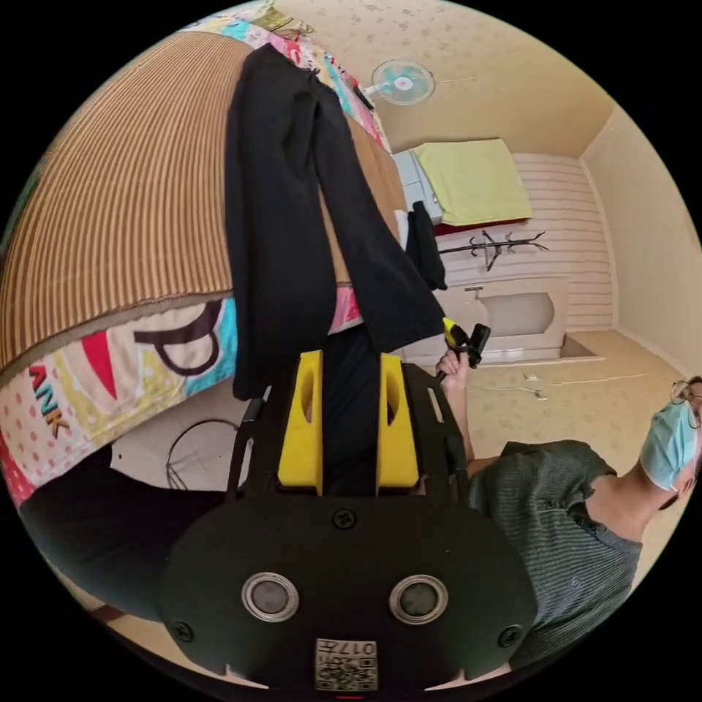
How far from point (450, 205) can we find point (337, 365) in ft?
7.00

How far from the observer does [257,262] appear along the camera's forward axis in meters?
0.27

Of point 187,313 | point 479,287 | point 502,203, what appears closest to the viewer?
point 187,313

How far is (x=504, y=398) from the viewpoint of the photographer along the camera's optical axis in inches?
46.93

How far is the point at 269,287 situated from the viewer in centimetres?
28.9

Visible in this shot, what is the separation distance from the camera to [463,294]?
7.283ft

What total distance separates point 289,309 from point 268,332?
0.169ft

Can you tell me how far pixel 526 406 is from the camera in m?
1.02

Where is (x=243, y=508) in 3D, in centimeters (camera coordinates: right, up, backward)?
(-3.2, -4.3, -4.5)

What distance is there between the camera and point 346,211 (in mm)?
481

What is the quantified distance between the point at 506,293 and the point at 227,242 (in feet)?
8.78

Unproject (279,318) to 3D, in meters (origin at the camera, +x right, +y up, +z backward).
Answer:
(-0.118, 0.065, -0.313)

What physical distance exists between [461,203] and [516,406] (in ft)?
6.38

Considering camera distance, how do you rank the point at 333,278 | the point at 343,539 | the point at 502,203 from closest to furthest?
1. the point at 343,539
2. the point at 333,278
3. the point at 502,203

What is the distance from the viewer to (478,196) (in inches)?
58.68

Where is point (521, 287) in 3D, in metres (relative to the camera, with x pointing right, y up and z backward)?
(1.924, 0.830, -1.829)

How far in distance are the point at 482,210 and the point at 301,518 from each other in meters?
2.56

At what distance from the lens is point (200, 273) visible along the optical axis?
19.7 cm

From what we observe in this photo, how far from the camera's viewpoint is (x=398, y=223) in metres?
0.90

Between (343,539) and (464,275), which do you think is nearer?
(343,539)

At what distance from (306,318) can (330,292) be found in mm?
74

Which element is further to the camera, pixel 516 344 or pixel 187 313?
pixel 516 344

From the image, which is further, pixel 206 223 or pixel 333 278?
pixel 333 278
